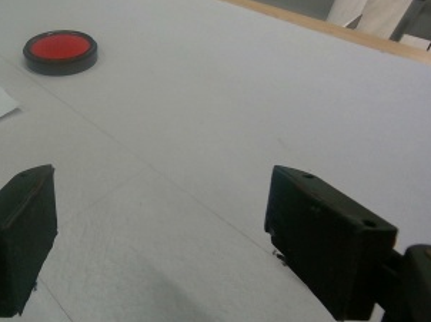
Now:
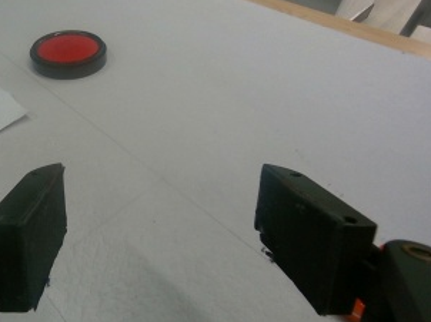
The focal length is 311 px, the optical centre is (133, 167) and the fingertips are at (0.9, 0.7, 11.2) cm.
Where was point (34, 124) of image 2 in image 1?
[27, 116]
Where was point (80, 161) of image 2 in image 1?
[70, 150]
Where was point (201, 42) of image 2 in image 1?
[192, 42]
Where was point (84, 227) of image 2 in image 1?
[73, 209]
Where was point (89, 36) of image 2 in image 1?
[81, 35]
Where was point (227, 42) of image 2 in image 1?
[217, 42]
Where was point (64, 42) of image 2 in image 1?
[57, 40]
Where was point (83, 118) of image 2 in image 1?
[74, 111]
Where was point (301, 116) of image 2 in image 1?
[291, 111]
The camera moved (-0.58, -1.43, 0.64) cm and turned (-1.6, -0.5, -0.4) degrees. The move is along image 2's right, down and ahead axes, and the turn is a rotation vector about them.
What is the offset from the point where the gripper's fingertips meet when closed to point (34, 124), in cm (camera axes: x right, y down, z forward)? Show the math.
Match in image 1: (27, 116)
Lens distortion: small
Corrected for the turn = (27, 116) rotated by (1.6, 0.5, 0.4) degrees = (30, 106)
Parallax in y = 106 - 124 = -18 px
Pixels from centre = 106 - 167 = -61 px
Depth = (focal length * move down - pixels from centre * move ahead) / parallax = (311 * (-1.43) - (-61) * 0.64) / (-18) = (-444.73 - (-39.04)) / (-18) = -405.69 / (-18) = 22.5 cm
Right of the camera = (x - centre x) * depth / focal length = (34 - 133) * 22.5 / 311 = -7.2 cm
Down from the camera = (y - centre y) * depth / focal length = (124 - 167) * 22.5 / 311 = -3.1 cm
From the fingertips = (right, down, depth) - fingertips = (-7.2, -3.1, 22.5) - (0.9, 0.7, 11.2) = (-8.1, -3.8, 11.3) cm
Would the fingertips close on that exact spot? no
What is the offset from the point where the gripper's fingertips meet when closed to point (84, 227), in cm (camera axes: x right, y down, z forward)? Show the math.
Match in image 1: (73, 209)
Lens distortion: small
Corrected for the turn = (73, 209) rotated by (1.6, 0.5, 0.4) degrees = (76, 200)
Parallax in y = 200 - 227 = -27 px
Pixels from centre = 200 - 167 = 33 px
Depth = (focal length * move down - pixels from centre * move ahead) / parallax = (311 * (-1.43) - 33 * 0.64) / (-27) = (-444.73 - 21.12) / (-27) = -465.85 / (-27) = 17.3 cm
Right of the camera = (x - centre x) * depth / focal length = (84 - 133) * 17.3 / 311 = -2.7 cm
Down from the camera = (y - centre y) * depth / focal length = (227 - 167) * 17.3 / 311 = 3.3 cm
From the fingertips = (right, down, depth) - fingertips = (-2.7, 3.3, 17.3) - (0.9, 0.7, 11.2) = (-3.6, 2.6, 6.1) cm
Would the fingertips close on that exact spot? no
